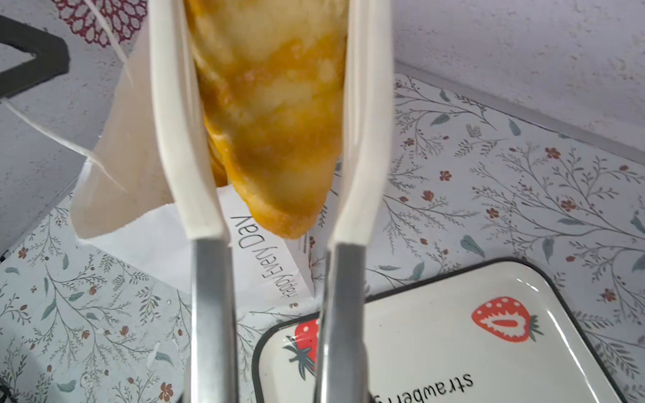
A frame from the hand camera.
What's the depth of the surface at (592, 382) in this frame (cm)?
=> 37.7 centimetres
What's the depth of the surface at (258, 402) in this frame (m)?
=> 0.359 metres
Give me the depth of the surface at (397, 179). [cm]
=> 50.0 centimetres
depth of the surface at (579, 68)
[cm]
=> 49.0 centimetres
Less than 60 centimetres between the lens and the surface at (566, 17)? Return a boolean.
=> true
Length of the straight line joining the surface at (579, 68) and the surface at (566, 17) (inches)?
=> 2.8 inches
